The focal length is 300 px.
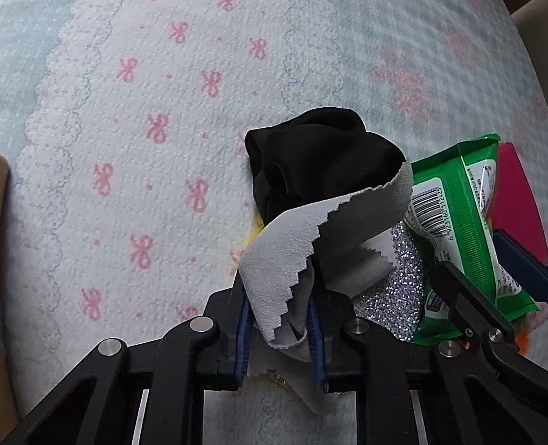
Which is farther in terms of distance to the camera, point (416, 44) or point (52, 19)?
point (416, 44)

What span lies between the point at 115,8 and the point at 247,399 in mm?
233

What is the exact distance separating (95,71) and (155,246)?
0.328 feet

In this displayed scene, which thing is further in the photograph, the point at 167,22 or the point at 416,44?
the point at 416,44

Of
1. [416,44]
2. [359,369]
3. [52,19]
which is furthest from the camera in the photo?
[416,44]

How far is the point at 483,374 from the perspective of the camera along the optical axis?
0.056m

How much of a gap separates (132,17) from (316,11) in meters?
0.121

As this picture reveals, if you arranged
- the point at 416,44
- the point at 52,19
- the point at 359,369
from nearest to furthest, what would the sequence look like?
the point at 359,369
the point at 52,19
the point at 416,44

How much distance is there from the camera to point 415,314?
14.6cm

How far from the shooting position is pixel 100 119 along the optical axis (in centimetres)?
12.8

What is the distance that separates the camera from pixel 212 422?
13.0cm

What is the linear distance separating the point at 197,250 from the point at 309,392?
8.7cm

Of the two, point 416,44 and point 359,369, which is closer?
point 359,369

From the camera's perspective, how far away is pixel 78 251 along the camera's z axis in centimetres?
12.2

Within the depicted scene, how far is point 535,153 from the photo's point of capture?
236mm

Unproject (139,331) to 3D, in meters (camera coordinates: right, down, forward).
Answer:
(-0.063, 0.052, 0.127)

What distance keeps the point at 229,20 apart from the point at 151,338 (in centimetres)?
17.9

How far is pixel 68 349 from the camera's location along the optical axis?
4.51 inches

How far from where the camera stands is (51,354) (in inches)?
4.38

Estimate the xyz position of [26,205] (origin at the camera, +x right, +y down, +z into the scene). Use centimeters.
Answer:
(-12.4, -0.5, 11.5)

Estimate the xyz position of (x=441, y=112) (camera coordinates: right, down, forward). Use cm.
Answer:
(12.5, -7.9, 19.0)

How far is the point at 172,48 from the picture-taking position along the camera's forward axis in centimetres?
14.0

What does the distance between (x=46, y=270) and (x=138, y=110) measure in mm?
93
